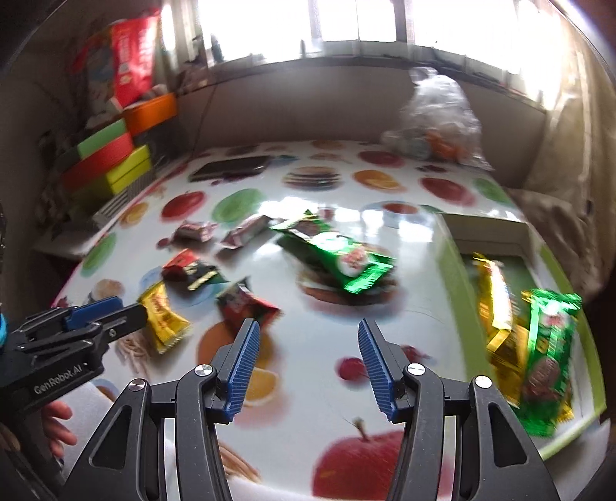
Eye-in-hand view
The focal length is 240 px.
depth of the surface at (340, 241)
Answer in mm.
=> Around 228 millimetres.
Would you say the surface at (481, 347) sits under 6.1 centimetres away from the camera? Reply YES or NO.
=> NO.
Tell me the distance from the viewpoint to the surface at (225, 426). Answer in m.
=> Around 0.127 metres.
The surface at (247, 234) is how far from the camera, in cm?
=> Around 25.7 centimetres.
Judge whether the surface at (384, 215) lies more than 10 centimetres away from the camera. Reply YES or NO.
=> YES.
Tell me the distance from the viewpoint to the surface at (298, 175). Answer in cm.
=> Around 37.8 centimetres.
